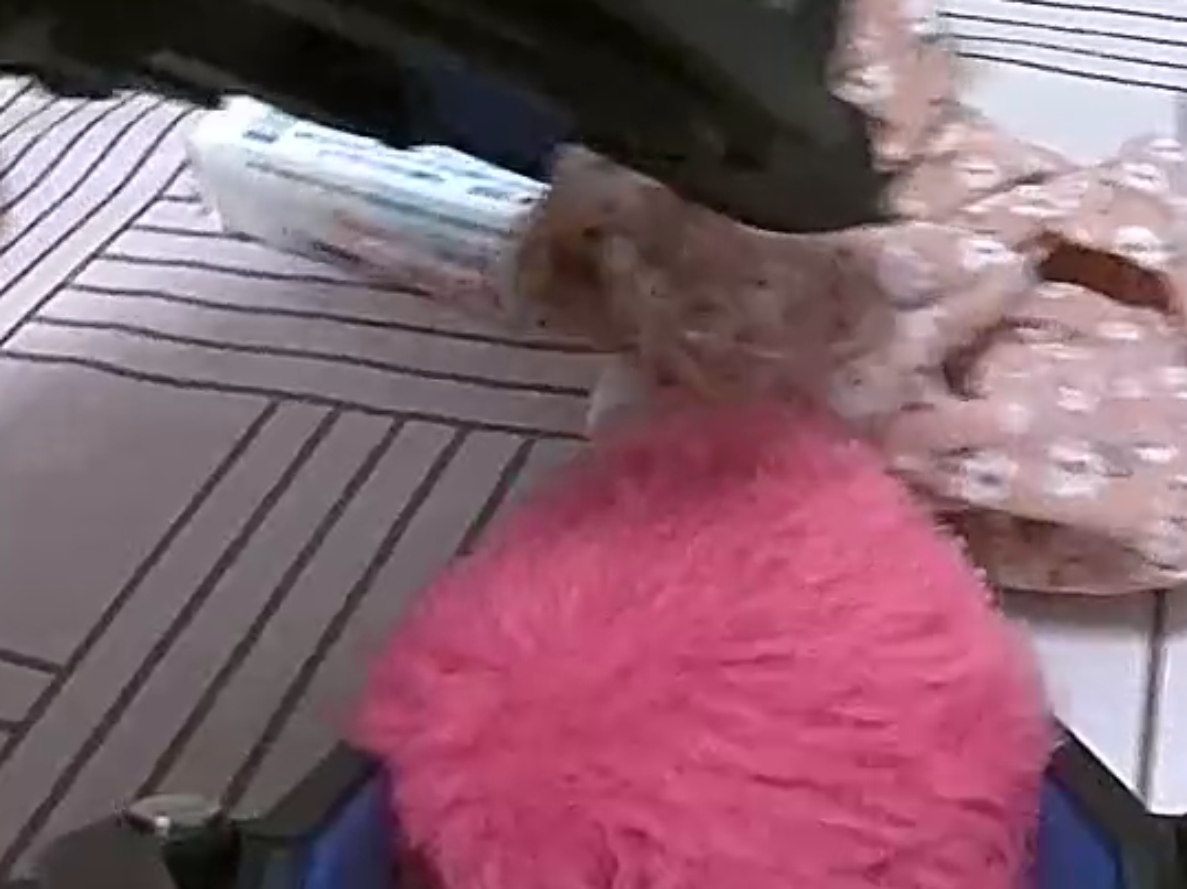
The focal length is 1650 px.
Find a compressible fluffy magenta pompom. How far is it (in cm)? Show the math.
Location: (715, 726)
Edge pixels: (382, 657), (1043, 754)
Size in the image = sqrt((1043 - 382)**2 + (754 - 657)**2) = 668 px
Actual size ~ 5.4 cm
Depth = focal length * actual size / size in the image = 1650 * 5.4 / 668 = 13.3 cm
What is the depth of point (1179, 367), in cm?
19.8
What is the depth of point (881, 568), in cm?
13.2
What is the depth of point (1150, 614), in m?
0.189
